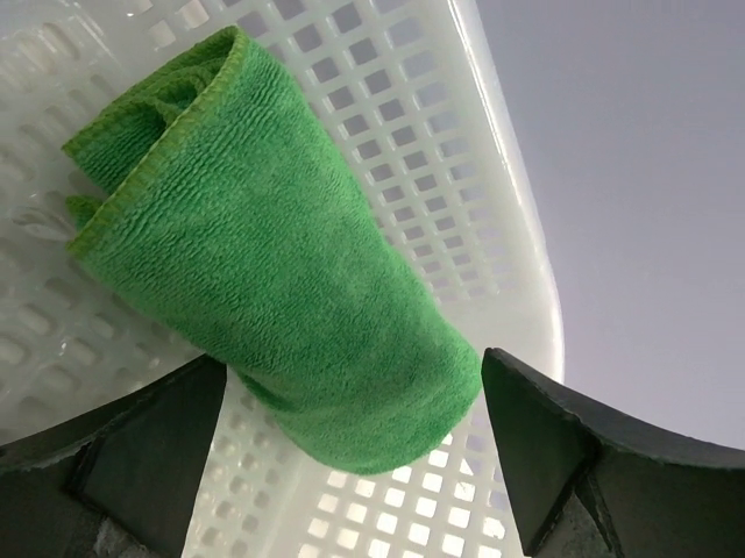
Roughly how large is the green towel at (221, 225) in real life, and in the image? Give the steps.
True span ≈ 14.9 cm
Endpoints: (131, 89), (384, 470)
Apparent span = √((384 − 131)² + (470 − 89)²) = 457 px
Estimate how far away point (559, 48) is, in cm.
15.7
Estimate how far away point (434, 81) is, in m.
0.137
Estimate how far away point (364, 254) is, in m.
0.128
